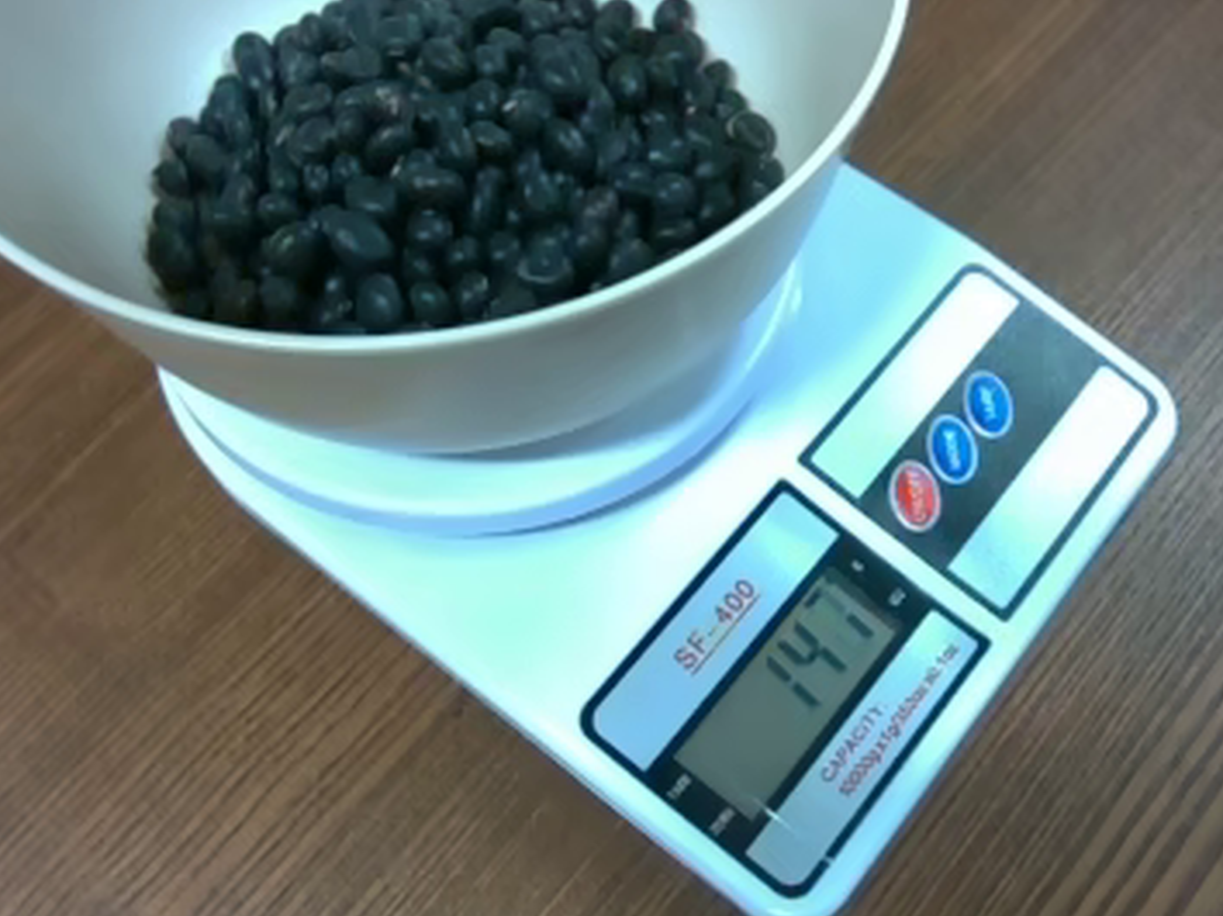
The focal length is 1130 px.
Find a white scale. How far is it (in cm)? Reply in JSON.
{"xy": [734, 589], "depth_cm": 23.0}
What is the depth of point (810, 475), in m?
0.239
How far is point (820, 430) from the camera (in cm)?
24.2
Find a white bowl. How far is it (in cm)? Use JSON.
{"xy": [36, 81], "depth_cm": 20.5}
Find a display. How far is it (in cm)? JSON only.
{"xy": [796, 682], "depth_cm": 22.6}
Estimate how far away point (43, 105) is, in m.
0.206
